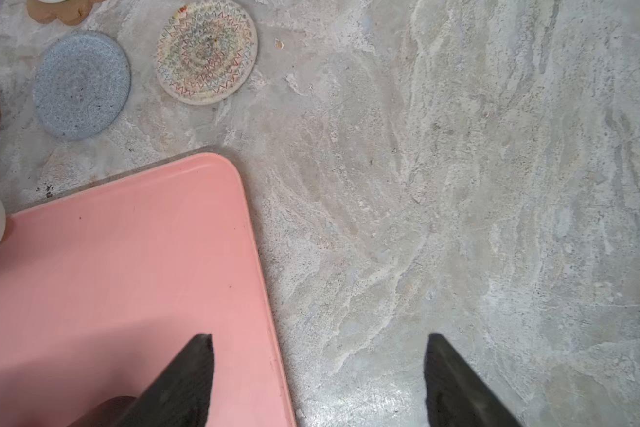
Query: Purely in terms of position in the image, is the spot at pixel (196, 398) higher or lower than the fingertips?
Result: lower
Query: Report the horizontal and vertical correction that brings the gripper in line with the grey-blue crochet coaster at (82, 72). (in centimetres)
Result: 22.9 left, then 1.8 up
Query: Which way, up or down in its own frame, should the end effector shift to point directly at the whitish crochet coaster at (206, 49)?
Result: up
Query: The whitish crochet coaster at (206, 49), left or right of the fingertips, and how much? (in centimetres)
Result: 10.0 left
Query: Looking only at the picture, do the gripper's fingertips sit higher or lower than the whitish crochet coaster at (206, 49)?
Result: lower
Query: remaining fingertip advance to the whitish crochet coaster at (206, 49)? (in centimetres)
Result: 27.6
